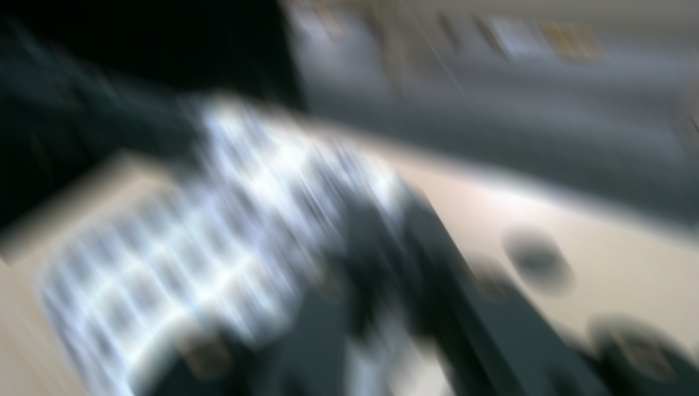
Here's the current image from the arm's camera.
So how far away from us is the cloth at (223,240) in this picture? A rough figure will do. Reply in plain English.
It's roughly 14 cm from the lens.

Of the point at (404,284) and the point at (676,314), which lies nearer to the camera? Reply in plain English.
The point at (404,284) is nearer.

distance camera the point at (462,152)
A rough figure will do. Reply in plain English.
That's 145 cm.

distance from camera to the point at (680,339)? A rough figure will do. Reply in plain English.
27 cm, roughly.

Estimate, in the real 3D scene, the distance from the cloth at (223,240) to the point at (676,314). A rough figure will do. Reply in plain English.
About 35 cm.

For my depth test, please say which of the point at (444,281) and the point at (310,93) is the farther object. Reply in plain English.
The point at (310,93) is the more distant one.

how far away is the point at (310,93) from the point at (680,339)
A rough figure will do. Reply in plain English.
183 cm or so.

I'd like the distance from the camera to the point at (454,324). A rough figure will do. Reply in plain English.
I'd estimate 7 cm.

